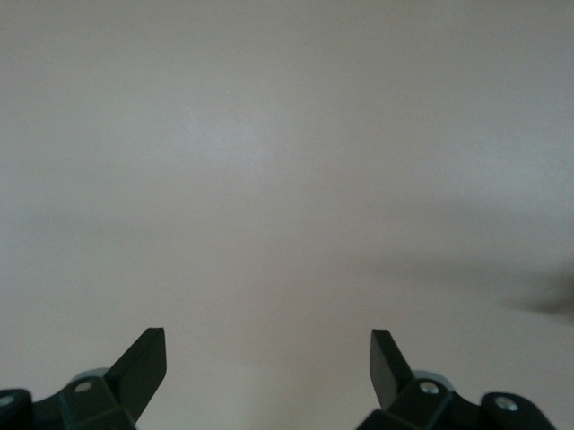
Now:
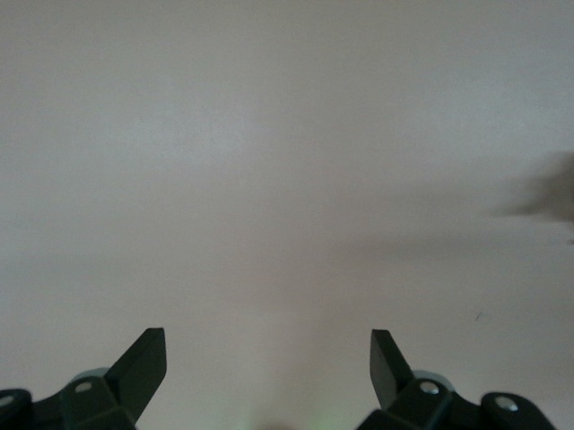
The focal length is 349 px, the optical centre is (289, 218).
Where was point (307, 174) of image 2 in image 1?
[317, 230]
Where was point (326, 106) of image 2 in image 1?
[348, 165]
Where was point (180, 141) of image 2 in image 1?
[195, 176]
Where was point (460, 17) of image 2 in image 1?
[505, 95]
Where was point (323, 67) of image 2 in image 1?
[351, 125]
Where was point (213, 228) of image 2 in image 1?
[213, 268]
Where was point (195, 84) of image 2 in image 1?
[218, 122]
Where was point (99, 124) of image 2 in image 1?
[119, 146]
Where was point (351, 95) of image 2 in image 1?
[376, 158]
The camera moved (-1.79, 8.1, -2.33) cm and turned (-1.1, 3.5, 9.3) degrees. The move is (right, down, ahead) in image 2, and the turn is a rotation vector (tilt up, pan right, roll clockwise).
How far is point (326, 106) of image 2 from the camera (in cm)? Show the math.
In image 1: (348, 165)
Lens distortion: small
Without the rotation = (348, 165) rotated by (1.1, -3.5, -9.3) degrees = (317, 151)
Disparity in y = 151 − 106 = 45 px
Pixels from centre = 151 − 218 = -67 px
Depth = (focal length × move down − pixels from centre × move ahead) / disparity = (349 × 8.1 − (-67) × (-2.33)) / 45 = (2826.9 − 156.11) / 45 = 2670.79 / 45 = 59.4 cm
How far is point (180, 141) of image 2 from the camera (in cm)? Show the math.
In image 1: (195, 176)
Lens distortion: small
Without the rotation = (195, 176) rotated by (1.1, -3.5, -9.3) degrees = (165, 186)
Disparity in y = 186 − 141 = 45 px
Pixels from centre = 186 − 218 = -32 px
Depth = (focal length × move down − pixels from centre × move ahead) / disparity = (349 × 8.1 − (-32) × (-2.33)) / 45 = (2826.9 − 74.56) / 45 = 2752.34 / 45 = 61.2 cm
